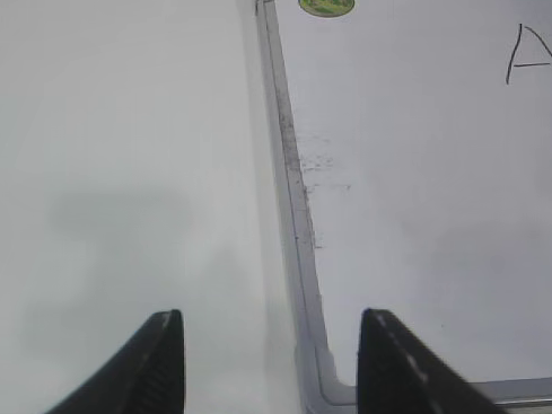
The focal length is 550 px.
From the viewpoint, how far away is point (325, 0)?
53.3 cm

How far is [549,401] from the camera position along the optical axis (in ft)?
0.99

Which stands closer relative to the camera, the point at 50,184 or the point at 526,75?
the point at 50,184

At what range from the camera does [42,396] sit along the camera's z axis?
30.4 centimetres

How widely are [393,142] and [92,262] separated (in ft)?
0.76

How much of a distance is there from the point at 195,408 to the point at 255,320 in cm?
6.1

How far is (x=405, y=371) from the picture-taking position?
0.09m

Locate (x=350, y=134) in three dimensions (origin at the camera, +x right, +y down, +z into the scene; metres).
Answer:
(0.057, -0.055, 0.423)

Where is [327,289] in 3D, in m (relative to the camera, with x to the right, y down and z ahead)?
(0.032, 0.050, 0.340)

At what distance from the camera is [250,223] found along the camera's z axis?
380 mm

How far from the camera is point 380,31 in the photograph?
1.661ft

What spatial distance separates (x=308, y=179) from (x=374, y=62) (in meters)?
0.15

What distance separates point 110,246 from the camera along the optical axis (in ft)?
1.20

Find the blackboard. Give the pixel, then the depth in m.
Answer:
[288, 155], 0.408 m

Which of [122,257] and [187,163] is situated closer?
[122,257]

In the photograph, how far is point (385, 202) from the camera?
0.38 meters

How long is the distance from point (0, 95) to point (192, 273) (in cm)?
23.8

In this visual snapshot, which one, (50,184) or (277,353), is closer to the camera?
(277,353)
